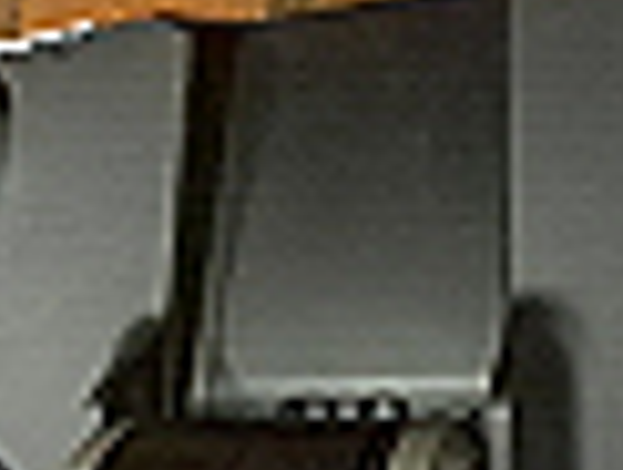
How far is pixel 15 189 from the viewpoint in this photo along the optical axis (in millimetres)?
574

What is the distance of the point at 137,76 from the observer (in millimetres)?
553

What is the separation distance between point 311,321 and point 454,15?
188 millimetres

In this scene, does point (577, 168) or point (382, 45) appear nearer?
point (577, 168)

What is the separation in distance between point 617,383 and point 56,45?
1.279 feet

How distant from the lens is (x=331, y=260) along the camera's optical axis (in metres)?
0.496

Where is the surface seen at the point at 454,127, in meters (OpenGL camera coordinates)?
(0.076, 0.057, -0.486)

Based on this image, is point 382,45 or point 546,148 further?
point 382,45

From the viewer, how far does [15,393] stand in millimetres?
534

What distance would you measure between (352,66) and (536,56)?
0.427 ft

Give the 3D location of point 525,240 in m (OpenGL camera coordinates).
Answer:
(0.098, -0.002, -0.414)

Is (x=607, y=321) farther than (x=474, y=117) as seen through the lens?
No

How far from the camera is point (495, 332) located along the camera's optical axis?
0.440 m

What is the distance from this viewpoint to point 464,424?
365mm

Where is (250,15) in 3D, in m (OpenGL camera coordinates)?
(-0.050, 0.192, -0.842)

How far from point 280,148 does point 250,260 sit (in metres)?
0.068

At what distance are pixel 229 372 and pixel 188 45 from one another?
18.6cm

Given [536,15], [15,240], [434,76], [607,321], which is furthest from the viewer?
[15,240]

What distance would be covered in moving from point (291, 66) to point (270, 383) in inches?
7.43

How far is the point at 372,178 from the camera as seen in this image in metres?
0.500

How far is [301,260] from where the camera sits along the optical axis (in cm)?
50.5

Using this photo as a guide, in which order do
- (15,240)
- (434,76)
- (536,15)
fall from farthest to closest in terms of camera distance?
1. (15,240)
2. (434,76)
3. (536,15)

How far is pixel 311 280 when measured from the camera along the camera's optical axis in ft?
1.631
